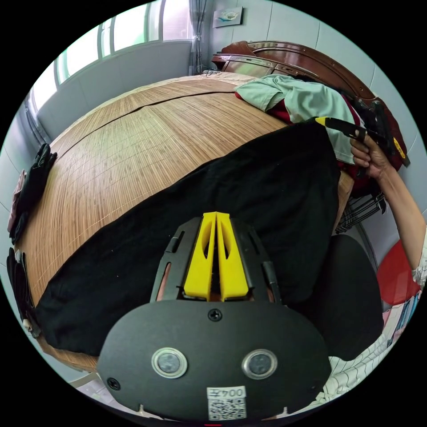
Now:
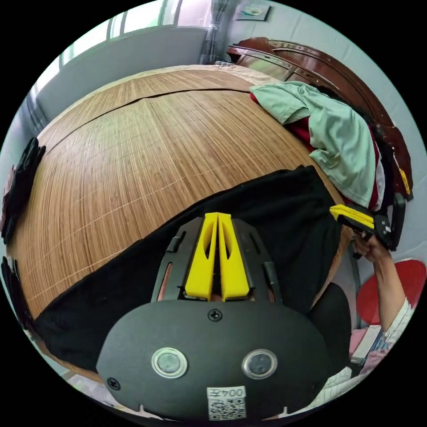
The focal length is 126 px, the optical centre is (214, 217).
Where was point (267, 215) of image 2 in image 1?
[253, 164]
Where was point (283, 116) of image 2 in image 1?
[263, 104]
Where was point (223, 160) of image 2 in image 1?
[214, 137]
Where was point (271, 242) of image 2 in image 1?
[260, 181]
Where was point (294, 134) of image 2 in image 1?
[276, 117]
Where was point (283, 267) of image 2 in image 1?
[276, 200]
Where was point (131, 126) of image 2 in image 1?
[138, 126]
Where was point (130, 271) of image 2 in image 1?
[139, 209]
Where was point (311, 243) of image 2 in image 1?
[301, 185]
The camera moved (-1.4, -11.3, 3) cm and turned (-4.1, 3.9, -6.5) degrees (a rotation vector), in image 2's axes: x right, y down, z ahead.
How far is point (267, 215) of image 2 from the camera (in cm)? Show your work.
Match in image 1: (253, 164)
Lens distortion: too large to triangulate
Depth ~ 20.2 cm
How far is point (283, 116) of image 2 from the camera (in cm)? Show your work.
Match in image 1: (263, 104)
Lens distortion: too large to triangulate
Depth ~ 33.5 cm
